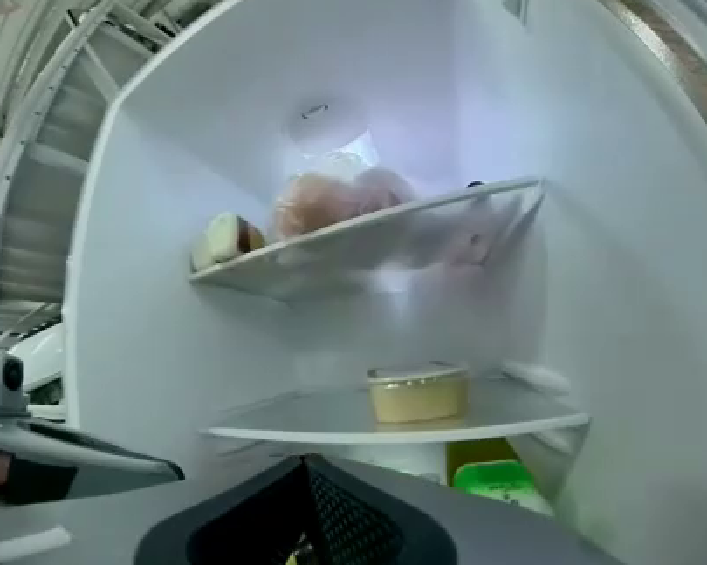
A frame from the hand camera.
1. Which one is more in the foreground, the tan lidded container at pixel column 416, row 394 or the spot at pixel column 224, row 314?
tan lidded container at pixel column 416, row 394
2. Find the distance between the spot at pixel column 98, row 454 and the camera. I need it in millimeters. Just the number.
63
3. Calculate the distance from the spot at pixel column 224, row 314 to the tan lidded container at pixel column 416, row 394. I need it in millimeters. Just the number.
289
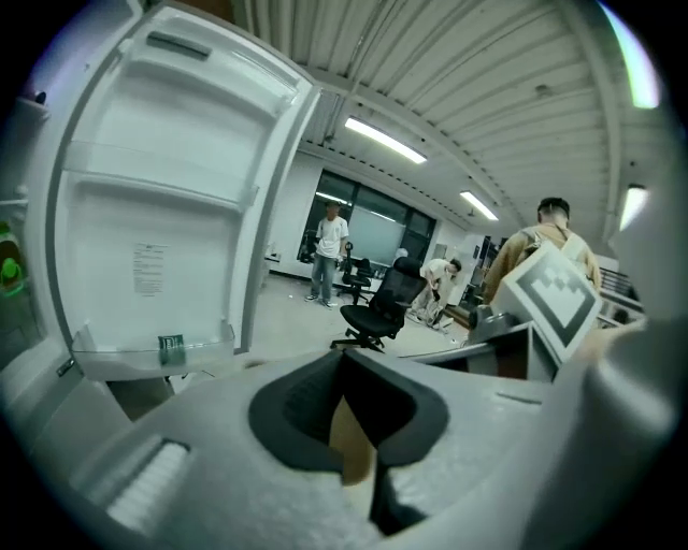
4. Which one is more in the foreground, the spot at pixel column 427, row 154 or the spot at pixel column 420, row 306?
spot at pixel column 427, row 154
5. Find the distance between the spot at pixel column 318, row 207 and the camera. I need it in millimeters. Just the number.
3454
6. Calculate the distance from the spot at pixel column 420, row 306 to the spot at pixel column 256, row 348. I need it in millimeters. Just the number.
3036
